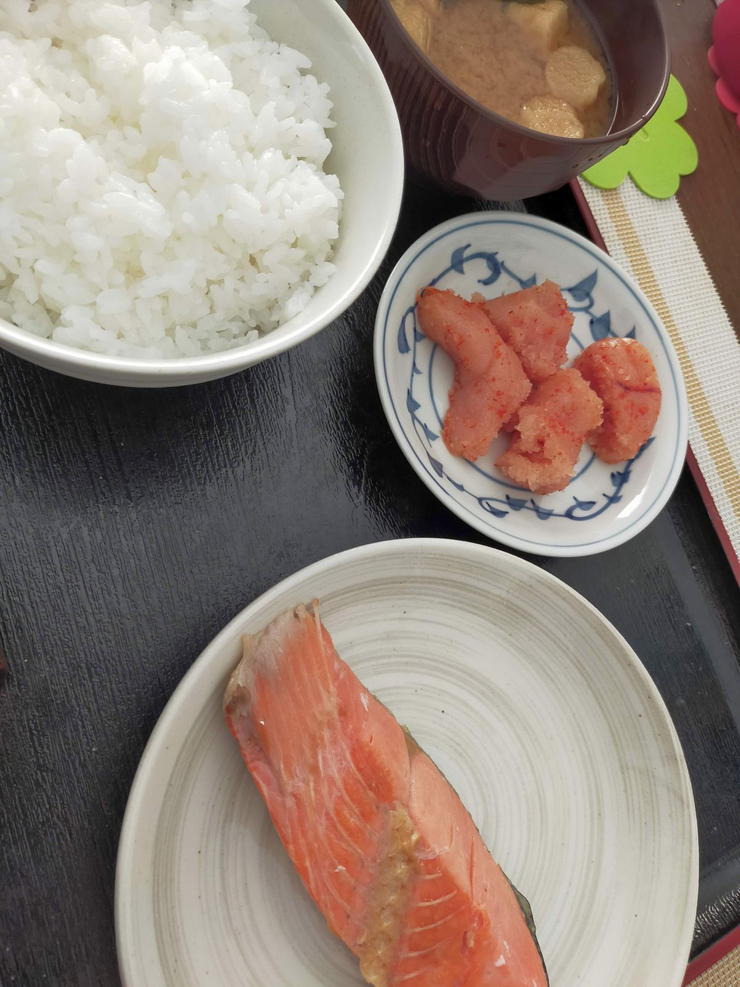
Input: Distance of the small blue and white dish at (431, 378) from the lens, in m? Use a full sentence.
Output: Along the camera's viewing axis, the small blue and white dish at (431, 378) is 0.296 m out.
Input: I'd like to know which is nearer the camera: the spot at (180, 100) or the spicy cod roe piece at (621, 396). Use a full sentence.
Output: Looking at the spot at (180, 100) and the spicy cod roe piece at (621, 396), what sits nearer the lens is the spot at (180, 100).
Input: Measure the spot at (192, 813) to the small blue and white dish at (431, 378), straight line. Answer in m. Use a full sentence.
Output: distance from the spot at (192, 813) to the small blue and white dish at (431, 378) is roughly 0.134 m
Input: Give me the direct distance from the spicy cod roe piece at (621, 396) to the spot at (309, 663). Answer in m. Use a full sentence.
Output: In the real scene, the spicy cod roe piece at (621, 396) and the spot at (309, 663) are separated by 0.123 m, point to point.
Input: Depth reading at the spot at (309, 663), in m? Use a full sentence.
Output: The distance from the camera to the spot at (309, 663) is 0.249 m.
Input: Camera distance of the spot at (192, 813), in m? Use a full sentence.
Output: Along the camera's viewing axis, the spot at (192, 813) is 0.246 m out.
